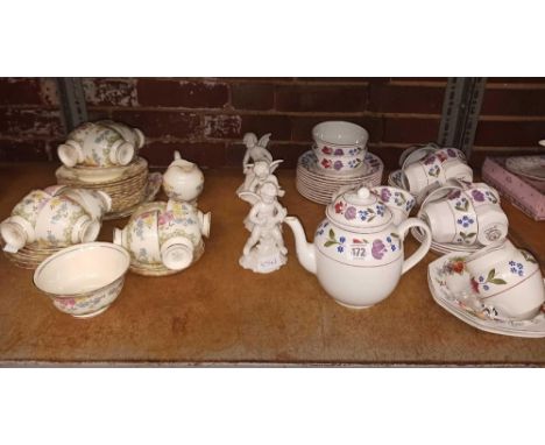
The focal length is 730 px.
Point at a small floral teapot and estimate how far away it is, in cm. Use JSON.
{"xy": [359, 248], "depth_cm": 119.4}
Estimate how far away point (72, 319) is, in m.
1.242
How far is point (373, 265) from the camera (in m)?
1.194
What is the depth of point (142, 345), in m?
1.197
